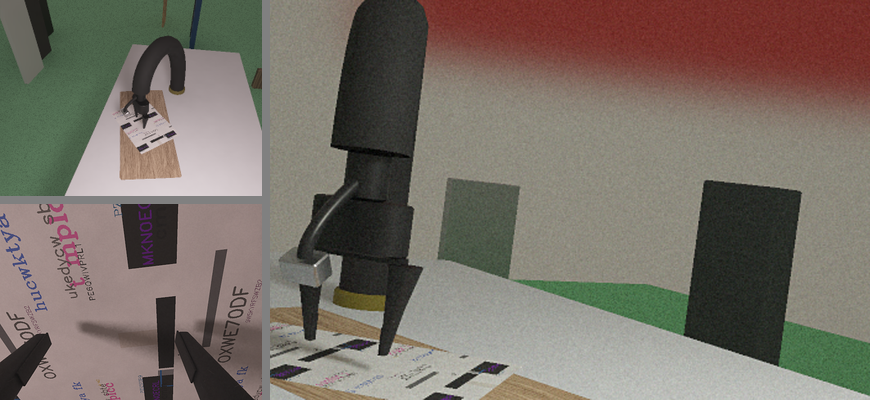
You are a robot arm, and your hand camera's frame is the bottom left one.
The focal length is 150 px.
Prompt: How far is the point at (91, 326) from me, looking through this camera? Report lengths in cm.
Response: roughly 10.5 centimeters

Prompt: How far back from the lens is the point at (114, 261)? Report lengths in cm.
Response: roughly 8.4 centimeters

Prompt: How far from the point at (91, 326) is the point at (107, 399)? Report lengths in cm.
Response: roughly 9.0 centimeters

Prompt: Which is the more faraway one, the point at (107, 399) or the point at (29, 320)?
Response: the point at (107, 399)

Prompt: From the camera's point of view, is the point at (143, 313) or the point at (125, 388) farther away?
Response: the point at (125, 388)

